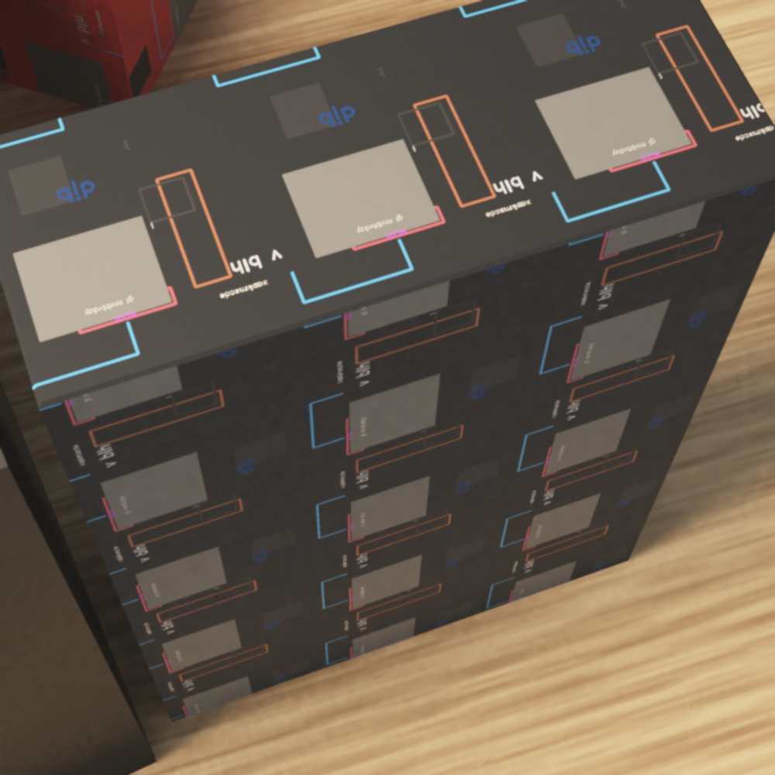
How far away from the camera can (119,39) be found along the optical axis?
530 millimetres

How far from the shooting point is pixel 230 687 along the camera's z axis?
45.9 centimetres

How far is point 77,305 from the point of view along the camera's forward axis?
283 millimetres

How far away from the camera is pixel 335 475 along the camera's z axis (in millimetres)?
348

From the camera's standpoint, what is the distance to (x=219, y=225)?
0.29 m

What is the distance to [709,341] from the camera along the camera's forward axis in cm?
35.9

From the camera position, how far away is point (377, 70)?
309mm

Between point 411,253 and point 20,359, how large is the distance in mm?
270

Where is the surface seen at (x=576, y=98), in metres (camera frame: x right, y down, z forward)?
(0.038, -0.058, 0.307)

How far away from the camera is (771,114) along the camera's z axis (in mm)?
578

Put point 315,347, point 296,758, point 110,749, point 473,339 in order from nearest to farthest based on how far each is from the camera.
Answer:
point 315,347
point 473,339
point 110,749
point 296,758

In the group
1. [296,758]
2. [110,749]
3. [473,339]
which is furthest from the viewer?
[296,758]

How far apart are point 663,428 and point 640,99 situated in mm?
116

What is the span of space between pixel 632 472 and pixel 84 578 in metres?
0.18

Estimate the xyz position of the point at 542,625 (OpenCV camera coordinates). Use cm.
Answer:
(4.9, 7.6, 48.4)

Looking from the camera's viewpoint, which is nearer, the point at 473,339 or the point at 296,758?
the point at 473,339

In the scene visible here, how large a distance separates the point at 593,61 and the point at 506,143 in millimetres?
28

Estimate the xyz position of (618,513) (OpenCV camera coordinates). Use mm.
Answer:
(68, 37, 447)

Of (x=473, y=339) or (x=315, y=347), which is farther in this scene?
(x=473, y=339)

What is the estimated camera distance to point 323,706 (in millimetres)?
471

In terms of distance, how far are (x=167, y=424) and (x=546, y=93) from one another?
101 millimetres

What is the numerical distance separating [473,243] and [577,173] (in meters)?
0.03

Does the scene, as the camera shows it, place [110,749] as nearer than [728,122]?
No
